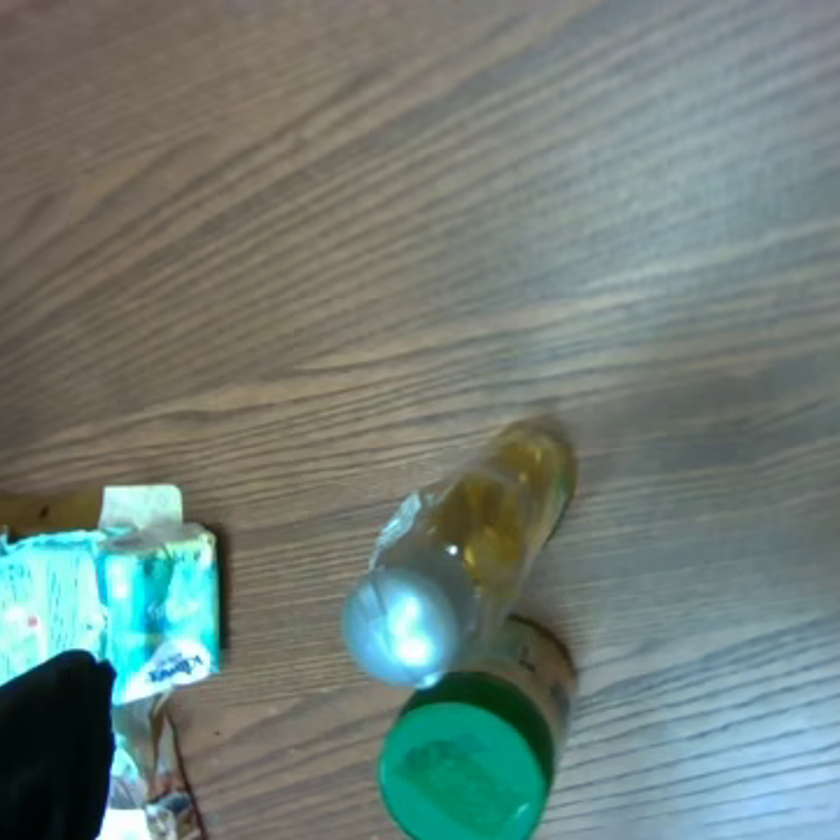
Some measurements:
Q1. Does the green-lidded jar sit on the left-hand side of the gripper in this picture?
a. No b. Yes
A1. b.

Q2. How far do I need to slide sideways to line up with the small yellow bottle? Use millimeters.
A2. Left by 14 mm.

Q3. How far in the gripper's pointing direction does the green-lidded jar lie beyond the fingertips?
a. 70 mm b. 128 mm c. 38 mm d. 237 mm
A3. b.

